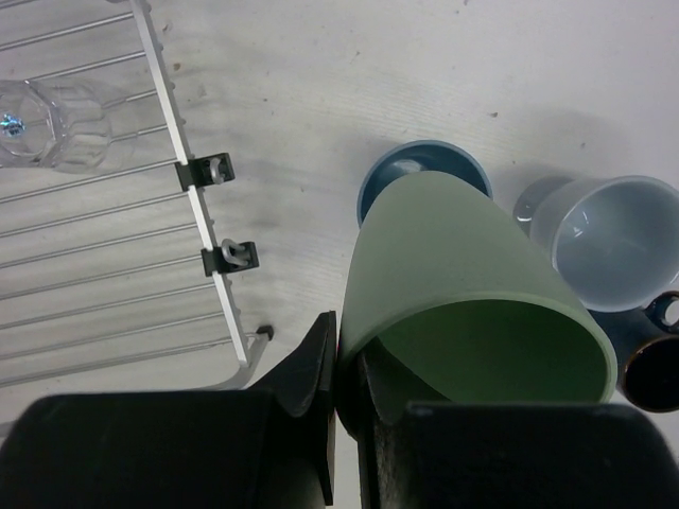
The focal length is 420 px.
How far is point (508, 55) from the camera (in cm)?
31.1
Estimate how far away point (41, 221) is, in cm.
35.1
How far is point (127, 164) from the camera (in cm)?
33.7
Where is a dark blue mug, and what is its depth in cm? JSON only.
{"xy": [653, 371], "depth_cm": 32.2}
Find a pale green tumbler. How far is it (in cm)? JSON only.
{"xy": [467, 276], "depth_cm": 10.7}
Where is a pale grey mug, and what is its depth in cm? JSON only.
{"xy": [610, 240], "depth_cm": 29.9}
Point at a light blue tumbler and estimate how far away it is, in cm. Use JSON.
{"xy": [427, 155], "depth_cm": 30.1}
